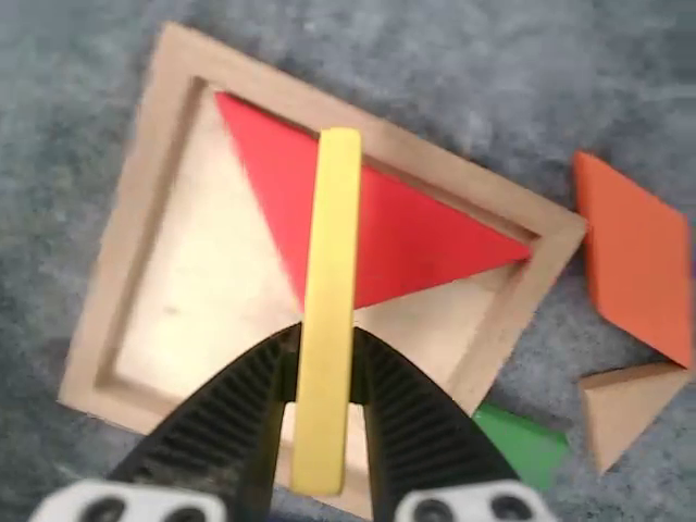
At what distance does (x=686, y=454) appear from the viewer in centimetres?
17.0

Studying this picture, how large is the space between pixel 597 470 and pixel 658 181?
102 millimetres

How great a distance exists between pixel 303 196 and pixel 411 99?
4.1 centimetres

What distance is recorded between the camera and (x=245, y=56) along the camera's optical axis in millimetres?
138

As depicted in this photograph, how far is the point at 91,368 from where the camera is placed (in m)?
0.161

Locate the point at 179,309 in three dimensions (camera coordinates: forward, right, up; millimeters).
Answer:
(161, -53, -18)

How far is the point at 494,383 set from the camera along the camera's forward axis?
166mm

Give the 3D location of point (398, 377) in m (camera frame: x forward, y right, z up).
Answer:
(0.106, 0.012, -0.026)

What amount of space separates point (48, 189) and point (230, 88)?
2.66 inches

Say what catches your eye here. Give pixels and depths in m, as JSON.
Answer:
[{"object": "orange parallelogram", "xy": [635, 256], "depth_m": 0.144}, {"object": "red triangle", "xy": [371, 216], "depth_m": 0.141}]

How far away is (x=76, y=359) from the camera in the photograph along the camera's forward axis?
16.1 cm

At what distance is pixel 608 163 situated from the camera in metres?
0.142

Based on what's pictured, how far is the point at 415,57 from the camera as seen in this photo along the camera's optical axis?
136 mm

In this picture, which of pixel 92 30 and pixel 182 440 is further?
pixel 92 30

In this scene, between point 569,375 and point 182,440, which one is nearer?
point 182,440

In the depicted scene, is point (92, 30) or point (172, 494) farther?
point (92, 30)

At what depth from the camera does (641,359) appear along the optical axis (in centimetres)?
16.0

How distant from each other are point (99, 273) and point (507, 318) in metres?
0.125
